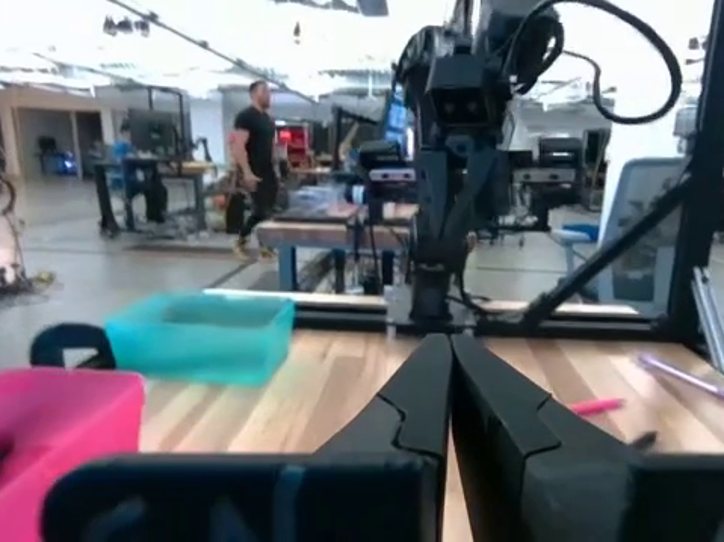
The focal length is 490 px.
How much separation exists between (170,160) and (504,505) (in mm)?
5379

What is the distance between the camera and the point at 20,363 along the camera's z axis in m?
2.596

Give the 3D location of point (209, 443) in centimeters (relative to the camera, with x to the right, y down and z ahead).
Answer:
(-13.2, 15.0, 43.9)

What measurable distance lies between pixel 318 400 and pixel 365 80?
476.0cm

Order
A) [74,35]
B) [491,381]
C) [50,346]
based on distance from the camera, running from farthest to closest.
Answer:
[74,35] → [50,346] → [491,381]

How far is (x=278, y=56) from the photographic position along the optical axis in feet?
15.690

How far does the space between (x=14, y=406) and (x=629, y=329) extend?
2.315ft

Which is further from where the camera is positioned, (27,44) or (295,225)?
(27,44)

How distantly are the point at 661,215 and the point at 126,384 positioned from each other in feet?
2.116

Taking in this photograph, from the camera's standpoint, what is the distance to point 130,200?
16.737 feet

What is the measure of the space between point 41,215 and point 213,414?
5.709 m

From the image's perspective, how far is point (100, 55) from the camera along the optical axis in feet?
15.655

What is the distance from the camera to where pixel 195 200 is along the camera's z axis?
5.279 m

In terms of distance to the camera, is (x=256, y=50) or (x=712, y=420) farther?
(x=256, y=50)

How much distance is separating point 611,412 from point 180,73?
5.190 m

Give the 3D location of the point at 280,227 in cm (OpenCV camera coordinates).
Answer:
(-27.6, -15.1, 172.7)

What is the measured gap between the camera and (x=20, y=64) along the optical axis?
478.9 cm

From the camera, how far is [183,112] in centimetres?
489.7

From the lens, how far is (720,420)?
1.481 ft

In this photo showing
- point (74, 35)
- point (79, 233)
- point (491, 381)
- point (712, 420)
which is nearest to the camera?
point (491, 381)

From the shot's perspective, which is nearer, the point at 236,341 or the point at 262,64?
the point at 236,341

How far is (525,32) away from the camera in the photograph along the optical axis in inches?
17.42

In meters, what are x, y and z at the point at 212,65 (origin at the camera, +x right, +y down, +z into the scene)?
(-1.406, -1.952, 4.799)
